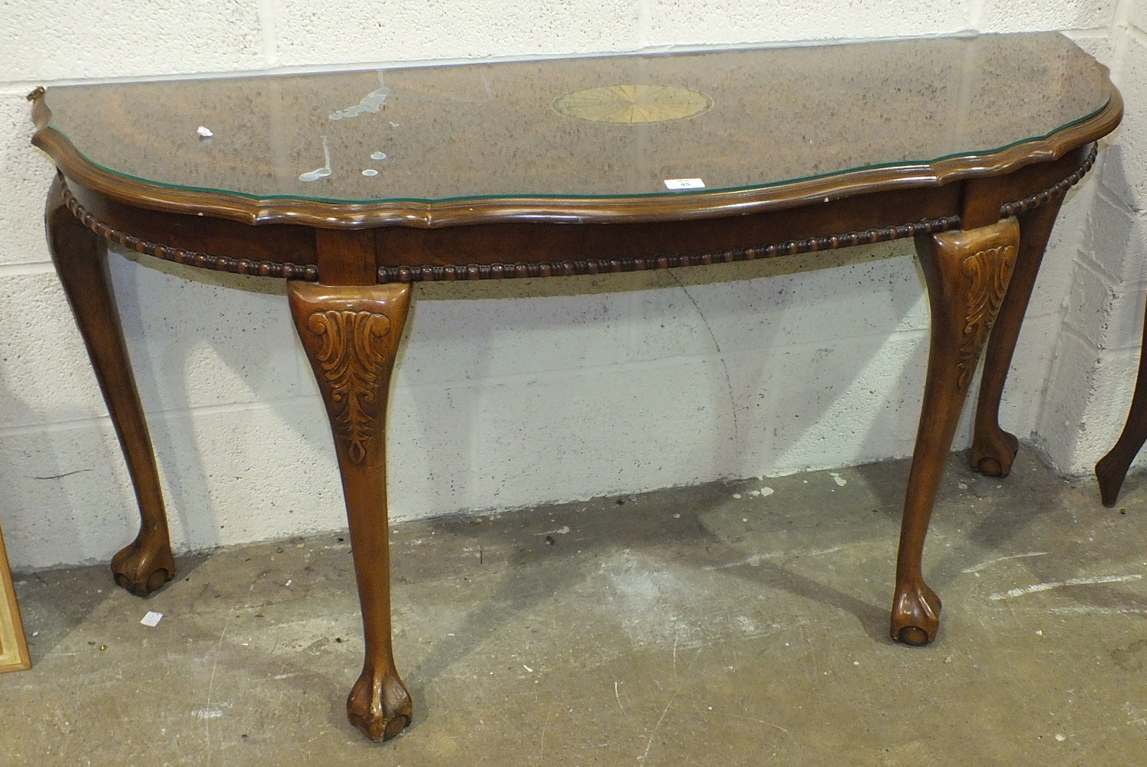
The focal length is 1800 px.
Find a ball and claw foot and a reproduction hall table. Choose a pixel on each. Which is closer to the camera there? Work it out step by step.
Ball and claw foot: pixel (379, 705), depth ≈ 232.1 cm
Reproduction hall table: pixel (575, 210), depth ≈ 196.0 cm
Depths: 196.0 < 232.1
Answer: reproduction hall table
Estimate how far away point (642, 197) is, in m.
1.977
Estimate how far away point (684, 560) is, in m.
2.680
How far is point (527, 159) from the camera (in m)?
2.069
